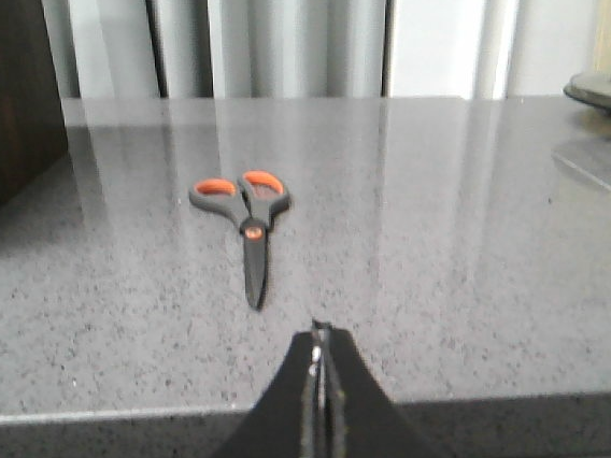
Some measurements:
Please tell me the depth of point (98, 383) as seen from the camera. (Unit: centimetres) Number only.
24.4

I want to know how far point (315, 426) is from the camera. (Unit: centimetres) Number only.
8.4

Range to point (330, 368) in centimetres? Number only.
9.4

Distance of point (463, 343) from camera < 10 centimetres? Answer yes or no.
No.

